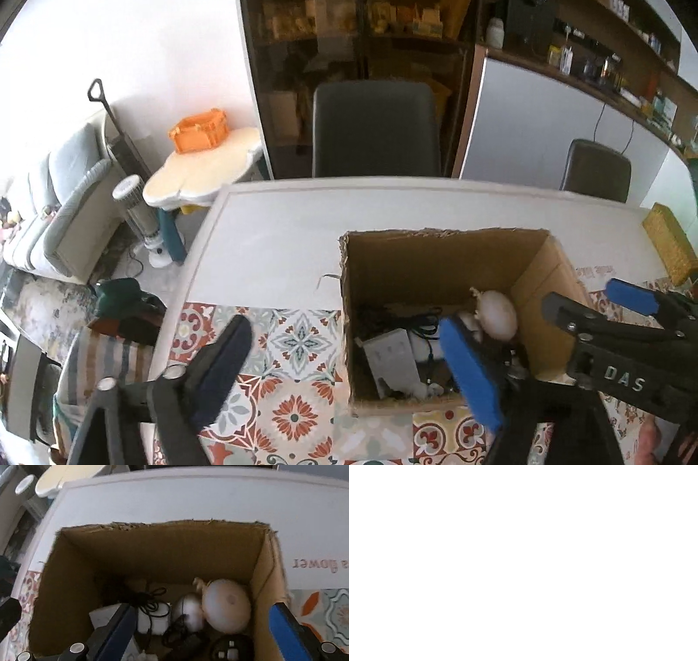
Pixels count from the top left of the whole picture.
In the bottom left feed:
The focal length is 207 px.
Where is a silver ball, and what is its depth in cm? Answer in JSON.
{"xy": [189, 611], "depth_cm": 25.8}
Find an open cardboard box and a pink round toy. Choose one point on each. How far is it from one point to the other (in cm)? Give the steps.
Open cardboard box: at (159, 549), depth ≈ 22.5 cm
Pink round toy: at (225, 605), depth ≈ 24.2 cm
Gap across the image ≈ 10.2 cm
Depth gap = 24.2 − 22.5 = 1.7 cm
Straight-line distance = √(gap across the image² + depth gap²) = √(10.2² + 1.7²) = 10.3 cm
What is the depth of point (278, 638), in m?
0.094
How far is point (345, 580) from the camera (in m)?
0.300
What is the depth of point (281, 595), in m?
0.151
